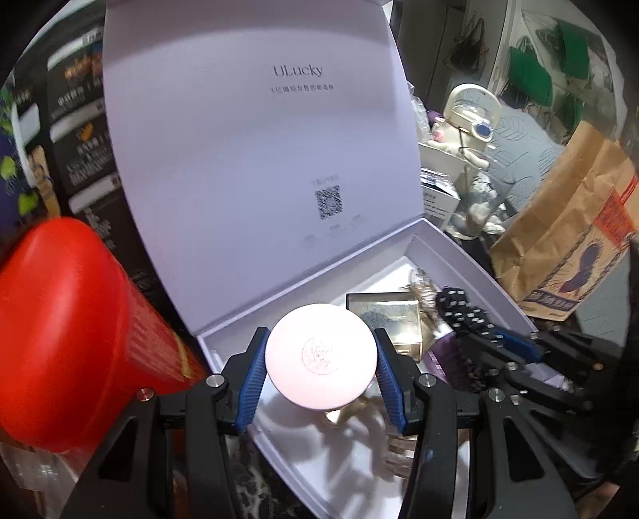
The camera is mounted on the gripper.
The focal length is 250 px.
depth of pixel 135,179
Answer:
8.7 cm or so.
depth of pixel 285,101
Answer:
11.4 cm or so.
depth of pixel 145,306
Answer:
9.0 cm or so.
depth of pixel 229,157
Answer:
11.0 cm or so.
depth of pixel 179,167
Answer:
9.8 cm or so.
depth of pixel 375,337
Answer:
11.0 cm or so.
